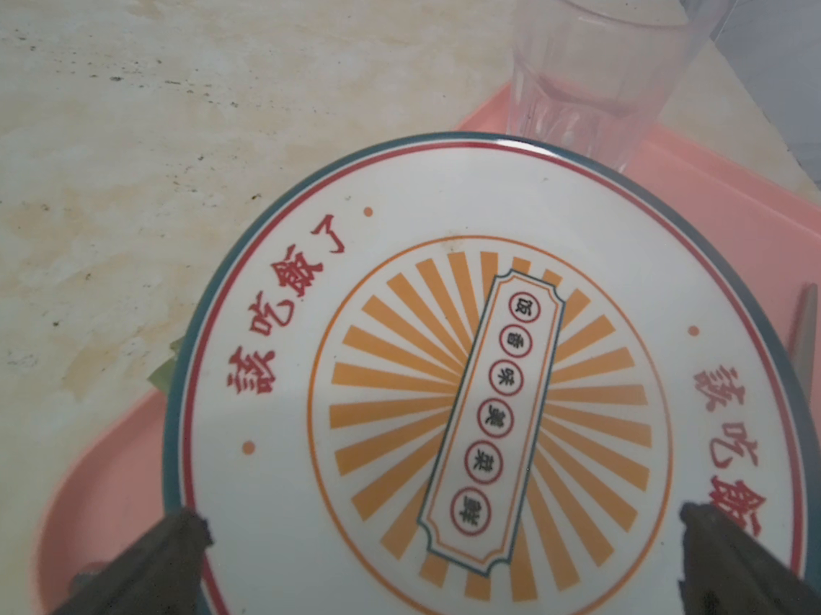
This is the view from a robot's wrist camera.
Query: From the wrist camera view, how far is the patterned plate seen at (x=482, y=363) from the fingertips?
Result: approx. 3.2 in
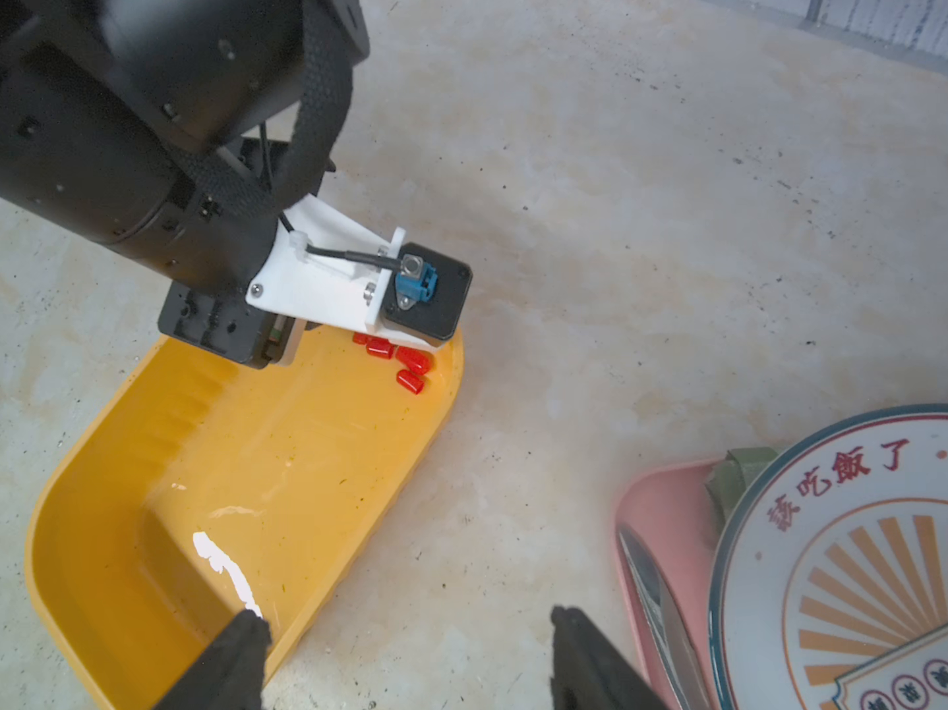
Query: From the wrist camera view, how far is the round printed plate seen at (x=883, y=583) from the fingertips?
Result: approx. 9.4 in
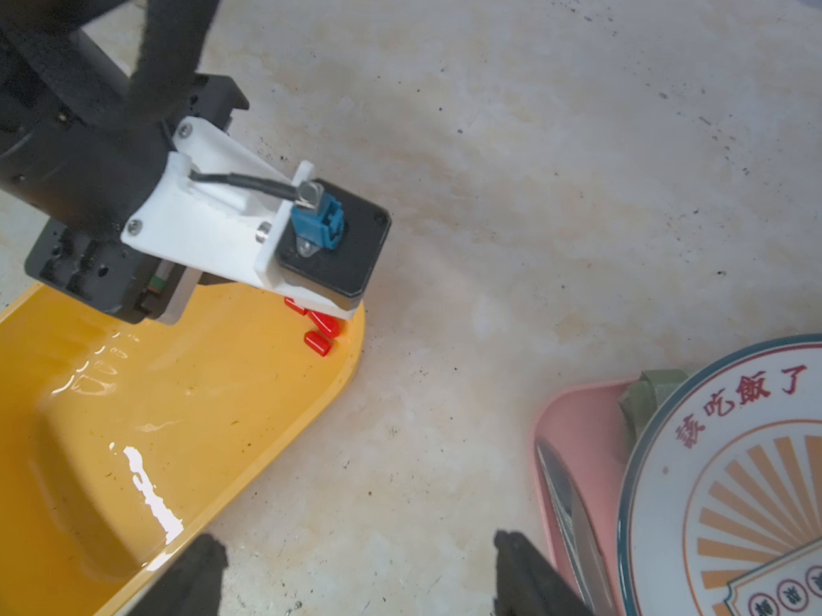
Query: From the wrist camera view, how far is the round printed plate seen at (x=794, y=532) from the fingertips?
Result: approx. 9.4 in
